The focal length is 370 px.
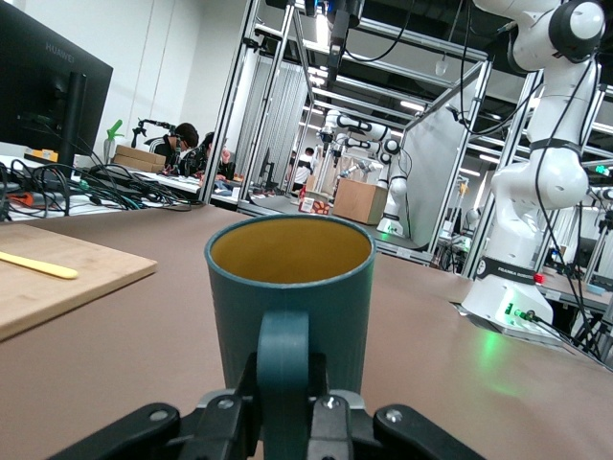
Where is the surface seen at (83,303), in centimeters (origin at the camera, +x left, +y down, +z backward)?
(25.9, 7.9, -42.3)

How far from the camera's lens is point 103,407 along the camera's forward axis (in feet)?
0.890

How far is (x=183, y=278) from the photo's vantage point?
1.993 feet

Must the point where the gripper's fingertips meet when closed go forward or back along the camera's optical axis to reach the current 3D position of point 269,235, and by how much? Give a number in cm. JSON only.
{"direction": "forward", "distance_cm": 3.1}

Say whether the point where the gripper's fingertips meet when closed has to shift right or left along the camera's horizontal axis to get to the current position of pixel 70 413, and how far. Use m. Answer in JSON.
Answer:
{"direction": "left", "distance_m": 0.157}

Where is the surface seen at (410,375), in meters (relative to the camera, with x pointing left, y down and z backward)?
(-0.128, 0.178, -0.468)

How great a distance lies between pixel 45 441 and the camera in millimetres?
231

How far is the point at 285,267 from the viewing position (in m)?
0.202

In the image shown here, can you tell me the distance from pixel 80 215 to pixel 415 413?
923mm

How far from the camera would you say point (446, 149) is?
7.835 ft

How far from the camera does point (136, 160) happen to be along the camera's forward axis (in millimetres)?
2596

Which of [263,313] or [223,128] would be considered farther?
[223,128]

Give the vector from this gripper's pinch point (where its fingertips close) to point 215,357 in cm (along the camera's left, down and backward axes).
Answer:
(8.7, 6.7, -22.2)

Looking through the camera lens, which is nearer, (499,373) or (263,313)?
(263,313)

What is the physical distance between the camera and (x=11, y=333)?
329 mm

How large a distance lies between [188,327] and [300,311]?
0.343 metres

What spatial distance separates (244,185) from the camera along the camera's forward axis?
7.323 feet

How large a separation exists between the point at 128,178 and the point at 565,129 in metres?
1.307

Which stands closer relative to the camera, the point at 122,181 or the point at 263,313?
the point at 263,313

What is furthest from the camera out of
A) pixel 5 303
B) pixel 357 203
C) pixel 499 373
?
pixel 357 203

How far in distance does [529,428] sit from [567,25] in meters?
0.761

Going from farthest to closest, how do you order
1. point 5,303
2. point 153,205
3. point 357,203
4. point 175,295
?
point 357,203 > point 153,205 > point 175,295 > point 5,303

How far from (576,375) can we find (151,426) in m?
0.773

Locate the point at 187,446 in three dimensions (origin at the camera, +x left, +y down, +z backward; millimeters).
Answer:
(30, 52, -91)

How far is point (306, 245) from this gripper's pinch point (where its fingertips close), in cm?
6.7

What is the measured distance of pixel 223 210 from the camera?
63.52 inches

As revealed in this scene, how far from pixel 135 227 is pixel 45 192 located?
0.227 meters
